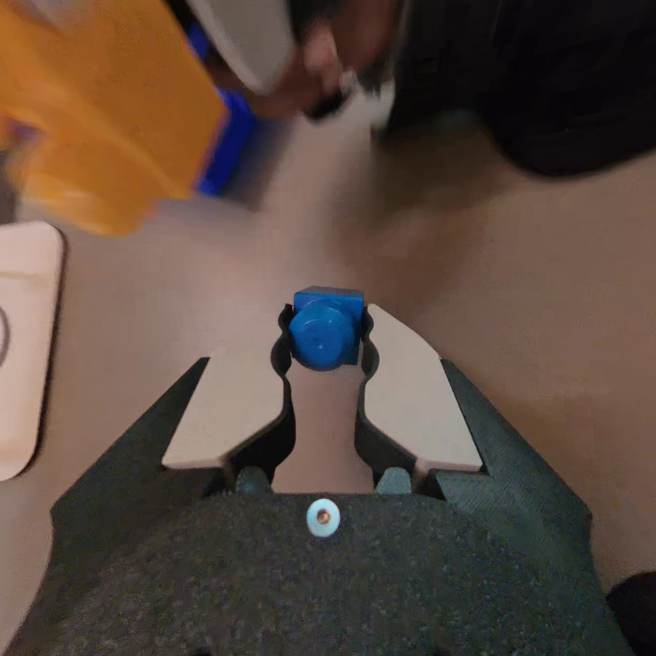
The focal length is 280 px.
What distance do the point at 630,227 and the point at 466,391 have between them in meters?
0.22

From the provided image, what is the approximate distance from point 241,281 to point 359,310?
140 millimetres

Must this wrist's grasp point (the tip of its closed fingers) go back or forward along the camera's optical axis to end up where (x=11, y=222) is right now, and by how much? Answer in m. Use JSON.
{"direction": "forward", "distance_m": 0.128}

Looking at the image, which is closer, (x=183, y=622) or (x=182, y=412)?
(x=183, y=622)

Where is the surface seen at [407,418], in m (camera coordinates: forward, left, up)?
(0.072, -0.021, -0.024)

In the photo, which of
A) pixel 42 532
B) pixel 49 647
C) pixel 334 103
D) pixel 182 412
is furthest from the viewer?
pixel 42 532

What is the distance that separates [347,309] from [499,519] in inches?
3.30

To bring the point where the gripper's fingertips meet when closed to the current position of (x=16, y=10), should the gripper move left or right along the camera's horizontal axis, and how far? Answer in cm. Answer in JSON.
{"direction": "left", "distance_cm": 5.4}

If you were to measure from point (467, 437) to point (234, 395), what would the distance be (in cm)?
6.2

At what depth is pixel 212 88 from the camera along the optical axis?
0.287 ft

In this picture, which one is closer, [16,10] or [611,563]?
[16,10]

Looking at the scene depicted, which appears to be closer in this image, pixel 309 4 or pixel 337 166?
pixel 309 4

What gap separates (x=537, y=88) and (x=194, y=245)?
28.2cm

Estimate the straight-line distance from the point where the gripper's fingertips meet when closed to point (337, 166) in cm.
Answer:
15.3

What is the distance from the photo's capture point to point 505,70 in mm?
182

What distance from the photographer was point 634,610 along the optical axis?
0.15 meters

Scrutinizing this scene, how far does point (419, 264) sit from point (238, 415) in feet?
0.59

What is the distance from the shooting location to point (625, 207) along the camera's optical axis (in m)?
0.19

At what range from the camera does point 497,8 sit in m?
0.15

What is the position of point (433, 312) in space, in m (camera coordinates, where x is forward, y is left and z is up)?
(0.203, -0.078, 0.012)

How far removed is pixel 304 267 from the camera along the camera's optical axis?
222 millimetres

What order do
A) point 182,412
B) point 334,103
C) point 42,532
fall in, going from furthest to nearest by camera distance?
point 42,532, point 334,103, point 182,412

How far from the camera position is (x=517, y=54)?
0.17 m

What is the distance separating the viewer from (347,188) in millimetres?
227

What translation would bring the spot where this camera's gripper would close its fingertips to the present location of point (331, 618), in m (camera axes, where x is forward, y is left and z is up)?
(-0.105, -0.002, -0.050)

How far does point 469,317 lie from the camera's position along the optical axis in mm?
198

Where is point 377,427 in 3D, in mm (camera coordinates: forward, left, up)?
(69, -12, -25)
